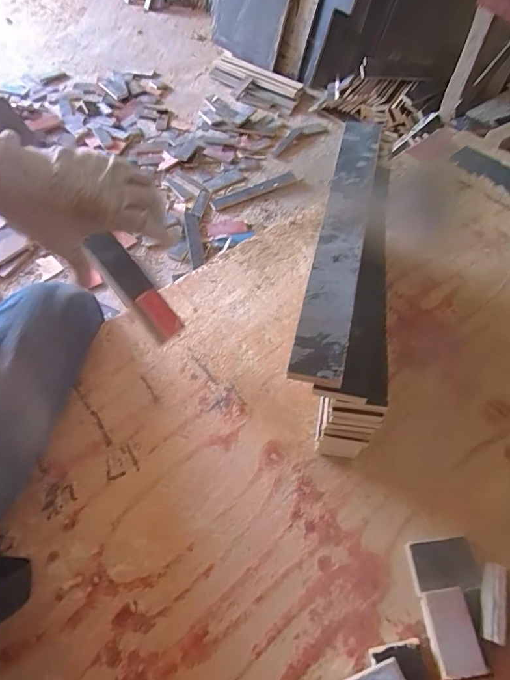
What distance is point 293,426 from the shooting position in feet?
1.687

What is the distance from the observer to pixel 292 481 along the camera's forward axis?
479 millimetres

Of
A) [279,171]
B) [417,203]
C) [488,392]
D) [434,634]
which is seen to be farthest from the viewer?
[279,171]

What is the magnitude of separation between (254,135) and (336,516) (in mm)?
1970

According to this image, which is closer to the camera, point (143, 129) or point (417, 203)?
point (417, 203)

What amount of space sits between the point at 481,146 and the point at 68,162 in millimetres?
773

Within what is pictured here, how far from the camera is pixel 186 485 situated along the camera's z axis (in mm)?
485

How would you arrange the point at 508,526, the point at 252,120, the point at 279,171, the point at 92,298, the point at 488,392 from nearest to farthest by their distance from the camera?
the point at 508,526 → the point at 488,392 → the point at 92,298 → the point at 279,171 → the point at 252,120

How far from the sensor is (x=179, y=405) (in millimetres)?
540

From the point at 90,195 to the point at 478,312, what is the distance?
1.755 ft

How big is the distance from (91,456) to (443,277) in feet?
1.859

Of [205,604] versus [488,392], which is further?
[488,392]

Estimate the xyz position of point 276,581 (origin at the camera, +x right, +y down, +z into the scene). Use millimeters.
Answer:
(23, 248, 430)

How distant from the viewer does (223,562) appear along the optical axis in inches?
17.42

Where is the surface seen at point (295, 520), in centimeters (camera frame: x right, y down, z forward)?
(4.6, 19.9, 45.8)

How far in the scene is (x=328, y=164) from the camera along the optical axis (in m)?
1.879

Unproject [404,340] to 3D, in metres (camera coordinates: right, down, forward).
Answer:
(0.216, -0.001, 0.572)

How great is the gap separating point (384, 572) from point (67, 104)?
2.534 meters

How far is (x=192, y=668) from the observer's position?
39.9 centimetres

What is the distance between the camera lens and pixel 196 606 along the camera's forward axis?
1.397ft

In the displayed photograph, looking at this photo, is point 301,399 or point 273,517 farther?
point 301,399

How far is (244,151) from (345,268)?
5.760 feet

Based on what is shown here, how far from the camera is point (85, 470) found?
1.640 ft
